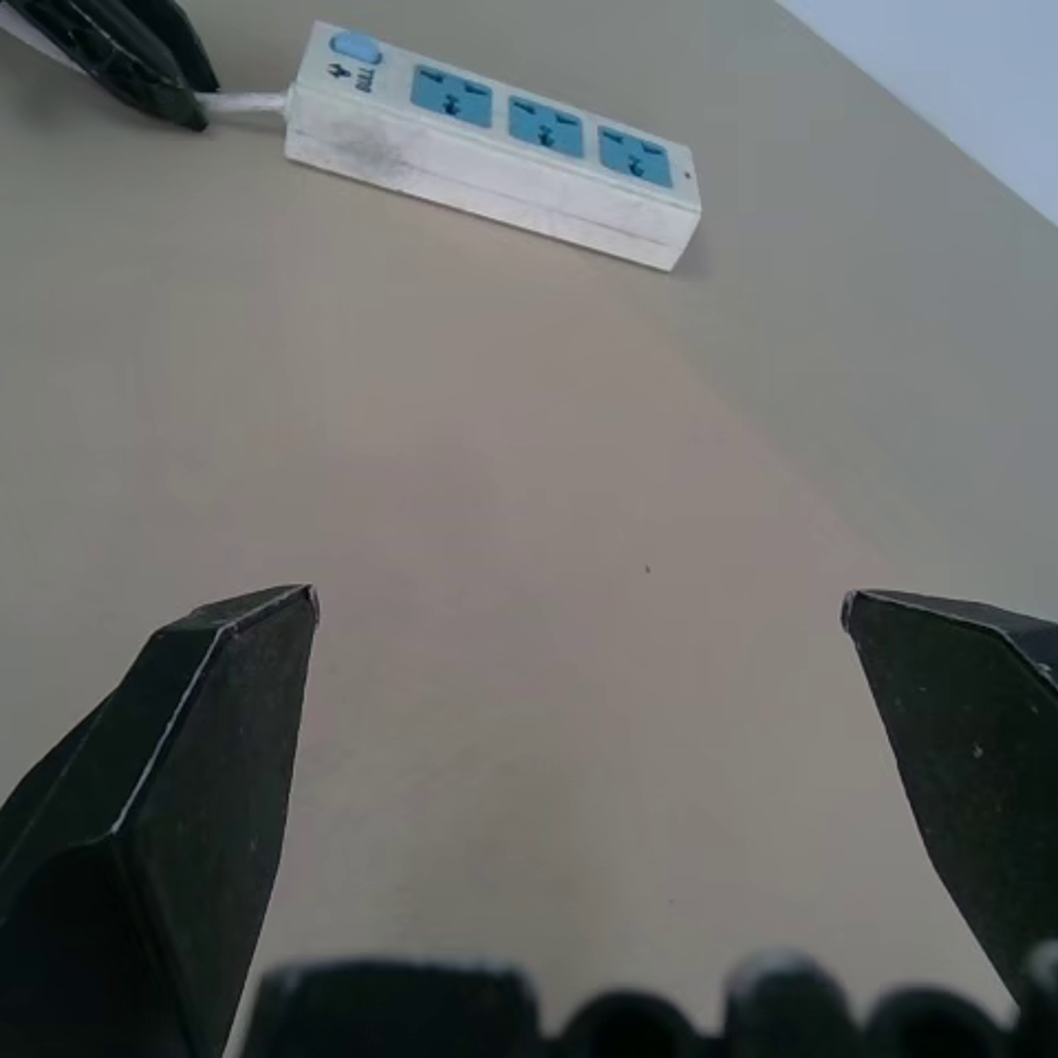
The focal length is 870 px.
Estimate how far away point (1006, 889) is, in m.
0.07
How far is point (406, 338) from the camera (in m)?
0.33
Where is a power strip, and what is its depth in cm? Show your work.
Pixel: (397, 120)
Opposite edges: (294, 86), (700, 211)
Size in the image = sqrt((700 - 294)^2 + (211 - 86)^2) = 425 px
Real size ≈ 17.8 cm
Depth = focal length * real size / size in the image = 870 * 17.8 / 425 = 36.4 cm
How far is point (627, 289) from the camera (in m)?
0.41
